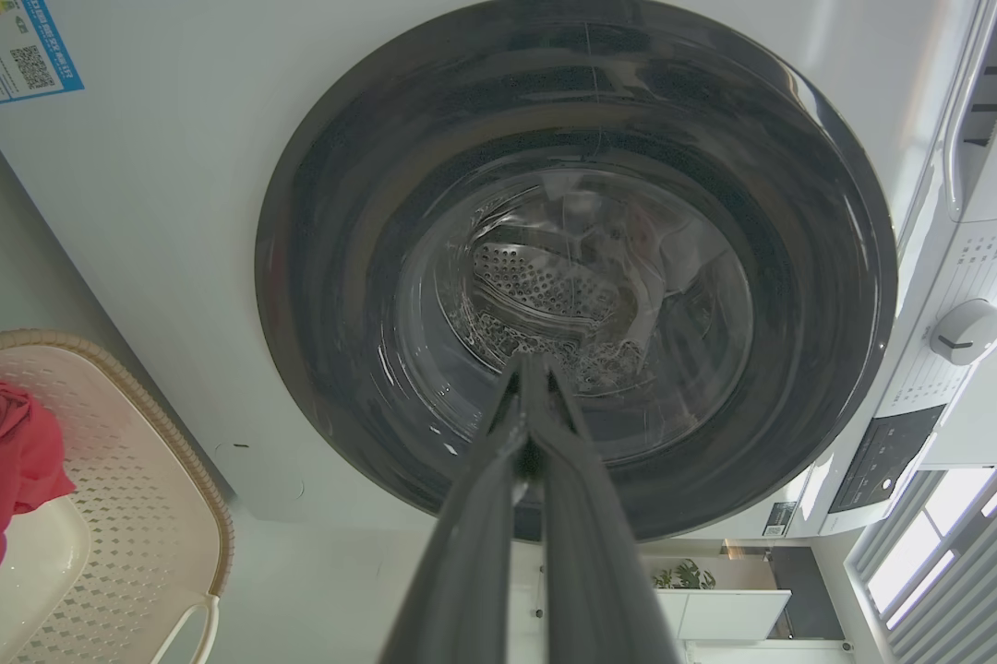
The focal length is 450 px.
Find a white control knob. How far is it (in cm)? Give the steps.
Location: (968, 330)
Opposite edges: (943, 357), (994, 306)
Size in pixels = sqrt((994 - 943)**2 + (357 - 306)**2) = 72 px
True size ~ 4.6 cm
Depth = focal length * true size / size in pixels = 450 * 4.6 / 72 = 28.8 cm
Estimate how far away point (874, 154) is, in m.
0.263
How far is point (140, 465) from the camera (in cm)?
38.8
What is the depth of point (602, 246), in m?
0.378
